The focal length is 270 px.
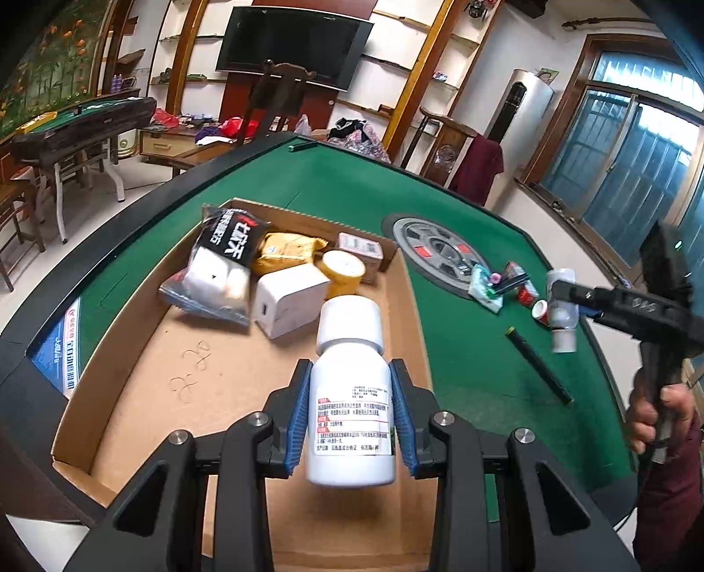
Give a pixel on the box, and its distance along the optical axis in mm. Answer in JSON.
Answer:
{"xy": [145, 388], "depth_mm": 129}

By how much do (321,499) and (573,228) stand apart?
5.909 feet

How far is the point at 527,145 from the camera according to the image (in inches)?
61.55

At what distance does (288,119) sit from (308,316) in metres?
2.42

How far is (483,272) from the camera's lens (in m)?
0.38

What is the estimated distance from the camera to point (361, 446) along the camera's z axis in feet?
0.26

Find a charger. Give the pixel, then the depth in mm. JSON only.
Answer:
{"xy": [288, 303], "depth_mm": 181}

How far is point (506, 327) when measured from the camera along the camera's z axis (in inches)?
13.29

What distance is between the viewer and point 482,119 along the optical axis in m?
1.77

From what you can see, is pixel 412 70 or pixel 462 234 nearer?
pixel 462 234

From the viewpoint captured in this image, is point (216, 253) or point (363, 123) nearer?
point (216, 253)

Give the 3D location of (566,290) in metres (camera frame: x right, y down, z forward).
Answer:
(0.204, 0.002, 0.199)

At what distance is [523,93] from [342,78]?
1404 millimetres

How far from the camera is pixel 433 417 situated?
0.254 feet

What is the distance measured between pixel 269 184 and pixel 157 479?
44.0cm

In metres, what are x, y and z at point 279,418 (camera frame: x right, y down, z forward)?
(-0.024, 0.043, 0.079)

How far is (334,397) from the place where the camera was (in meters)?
0.09

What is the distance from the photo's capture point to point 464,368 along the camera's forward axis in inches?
10.02

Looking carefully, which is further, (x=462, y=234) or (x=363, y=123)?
(x=363, y=123)
